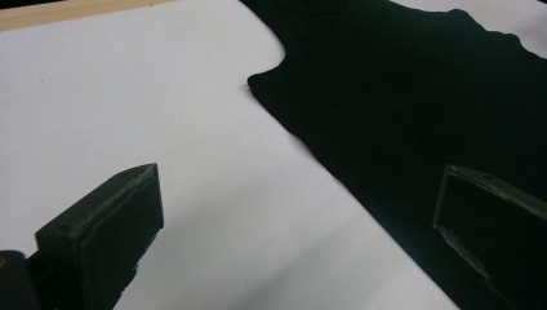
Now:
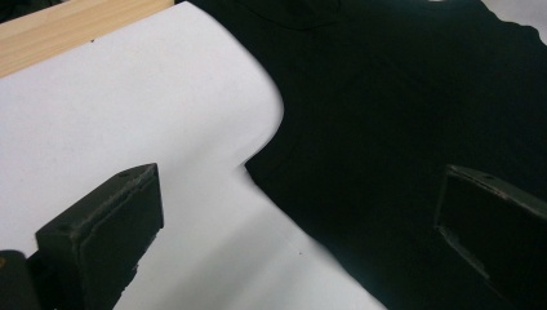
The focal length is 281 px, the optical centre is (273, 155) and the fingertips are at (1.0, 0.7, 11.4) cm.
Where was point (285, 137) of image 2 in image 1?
[283, 70]
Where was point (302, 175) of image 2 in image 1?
[292, 93]
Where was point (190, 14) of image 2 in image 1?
[226, 0]
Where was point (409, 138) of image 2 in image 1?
[386, 86]
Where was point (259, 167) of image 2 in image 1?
[258, 81]
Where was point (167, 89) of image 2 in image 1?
[198, 37]
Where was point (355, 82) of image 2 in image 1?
[347, 48]
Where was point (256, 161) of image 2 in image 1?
[256, 78]
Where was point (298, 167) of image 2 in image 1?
[290, 88]
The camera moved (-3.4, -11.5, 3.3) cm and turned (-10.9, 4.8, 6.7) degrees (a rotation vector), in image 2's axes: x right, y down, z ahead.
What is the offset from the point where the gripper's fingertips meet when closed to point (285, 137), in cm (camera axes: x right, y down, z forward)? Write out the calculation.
Match in image 1: (283, 70)
Lens distortion: small
Without the rotation = (283, 70) rotated by (10.9, -4.8, -6.7) degrees = (245, 8)
Parallax in y = 8 − 137 = -129 px
Pixels from centre = 8 − 155 = -147 px
Depth = (focal length × move down − pixels from centre × move ahead) / parallax = (281 × (-11.5) − (-147) × 3.3) / (-129) = (-3231.5 − (-485.1)) / (-129) = -2746.4 / (-129) = 21.3 cm
Right of the camera = (x − centre x) × depth / focal length = (285 − 273) × 21.3 / 281 = 0.9 cm
Down from the camera = (y − centre y) × depth / focal length = (137 − 155) × 21.3 / 281 = -1.4 cm
Offset = (right, down, depth) − fingertips = (0.9, -1.4, 21.3) − (1.0, 0.7, 11.4) = (-0.1, -2.1, 9.9) cm
If I closed now, would that point be between the fingertips? no
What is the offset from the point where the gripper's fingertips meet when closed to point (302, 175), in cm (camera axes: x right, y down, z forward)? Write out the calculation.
Match in image 1: (292, 93)
Lens distortion: small
Without the rotation = (292, 93) rotated by (10.9, -4.8, -6.7) degrees = (258, 33)
Parallax in y = 33 − 175 = -142 px
Pixels from centre = 33 − 155 = -122 px
Depth = (focal length × move down − pixels from centre × move ahead) / parallax = (281 × (-11.5) − (-122) × 3.3) / (-142) = (-3231.5 − (-402.6)) / (-142) = -2828.9 / (-142) = 19.9 cm
Right of the camera = (x − centre x) × depth / focal length = (302 − 273) × 19.9 / 281 = 2.1 cm
Down from the camera = (y − centre y) × depth / focal length = (175 − 155) × 19.9 / 281 = 1.4 cm
Offset = (right, down, depth) − fingertips = (2.1, 1.4, 19.9) − (1.0, 0.7, 11.4) = (1.1, 0.7, 8.5) cm
If I closed now, would that point be between the fingertips? no
